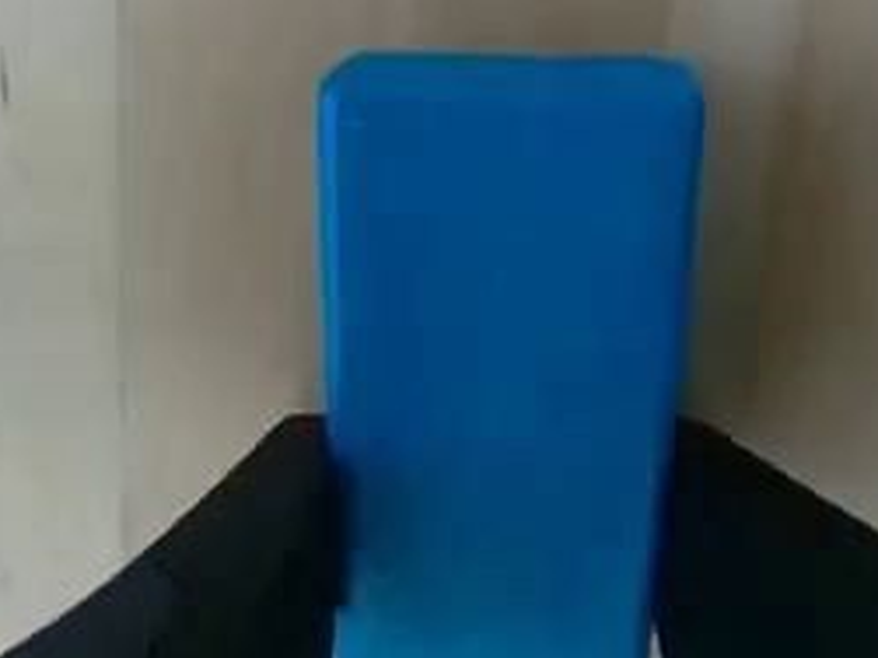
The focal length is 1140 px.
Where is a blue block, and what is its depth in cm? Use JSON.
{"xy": [512, 162], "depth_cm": 8.2}
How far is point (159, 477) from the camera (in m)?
0.111
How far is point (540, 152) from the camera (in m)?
0.082
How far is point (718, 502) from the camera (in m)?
0.088
